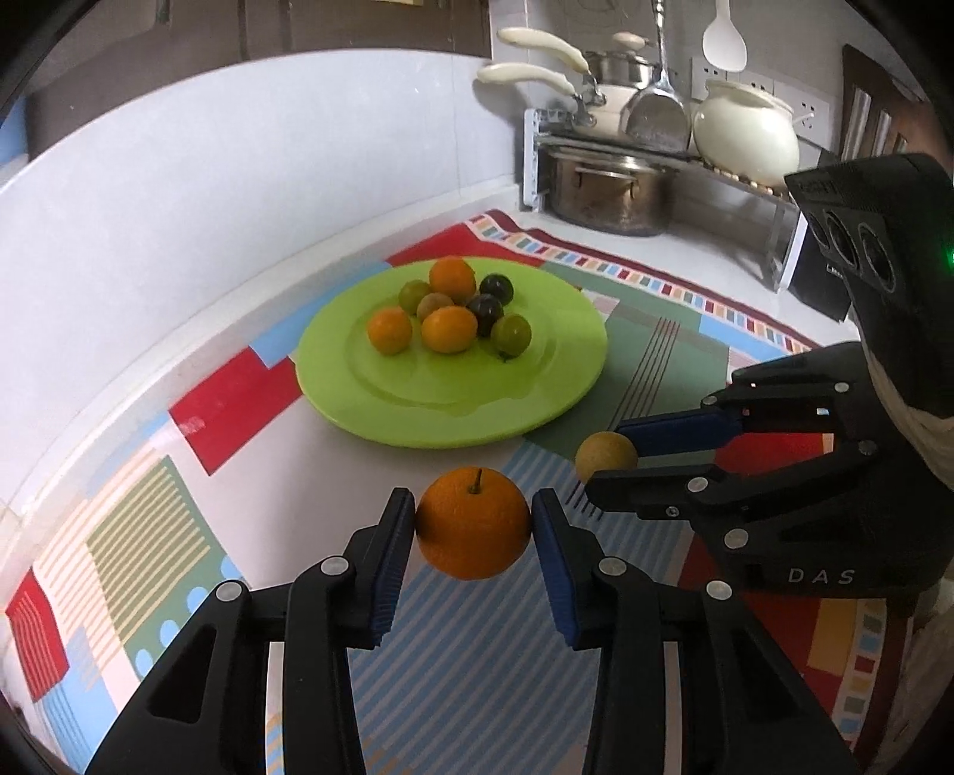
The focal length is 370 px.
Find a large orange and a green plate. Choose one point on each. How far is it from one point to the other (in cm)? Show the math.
Large orange: at (452, 275), depth ≈ 26.7 cm
Green plate: at (422, 399), depth ≈ 21.9 cm
Gap in the image plane ≈ 9.6 cm
Depth gap = 26.7 - 21.9 = 4.8 cm
Total distance = sqrt(gap in the image plane^2 + depth gap^2) = sqrt(9.6^2 + 4.8^2) = 10.7 cm
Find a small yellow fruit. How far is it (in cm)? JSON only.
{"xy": [607, 450], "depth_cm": 14.0}
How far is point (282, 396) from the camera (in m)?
0.23
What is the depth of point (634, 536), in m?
0.16
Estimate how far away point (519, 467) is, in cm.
18.9
